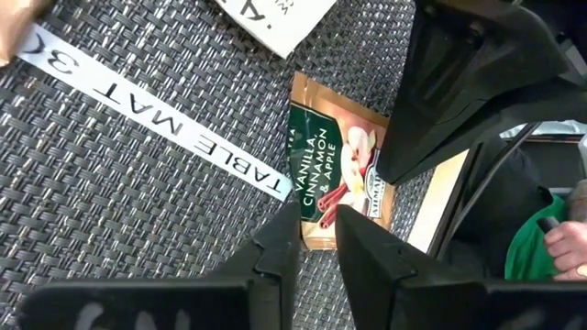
- What planar move lines the claw up with the white strip at (x=157, y=119), no forward motion in inches?
- left 2 inches and up 2 inches
- After going 2 inches forward, am I still short of the green-and-tan tea sachet at (x=335, y=157)? Write 1 for yes and 0 for no.
- 0
